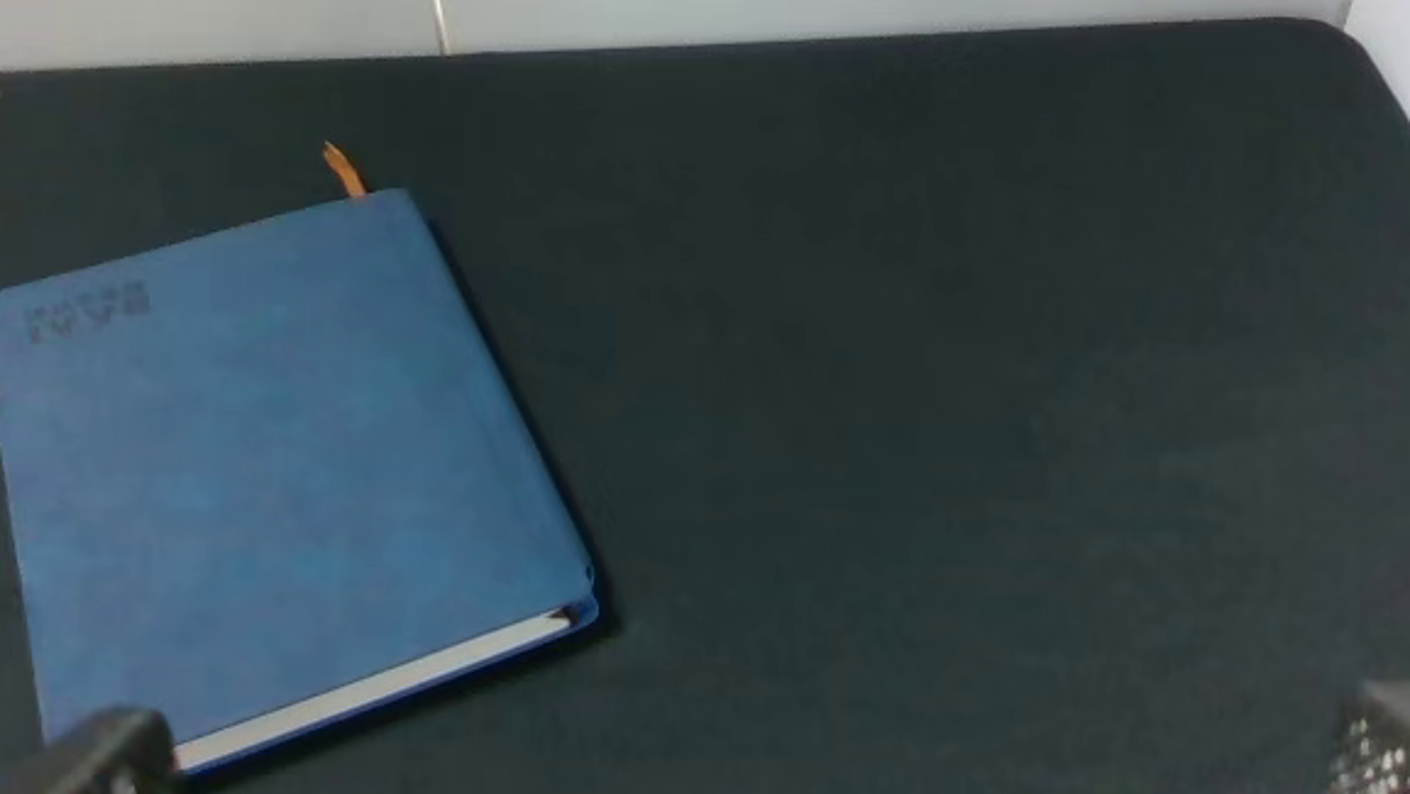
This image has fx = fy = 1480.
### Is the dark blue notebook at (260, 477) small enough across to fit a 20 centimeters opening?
yes

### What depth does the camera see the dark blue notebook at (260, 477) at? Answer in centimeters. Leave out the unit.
46.1

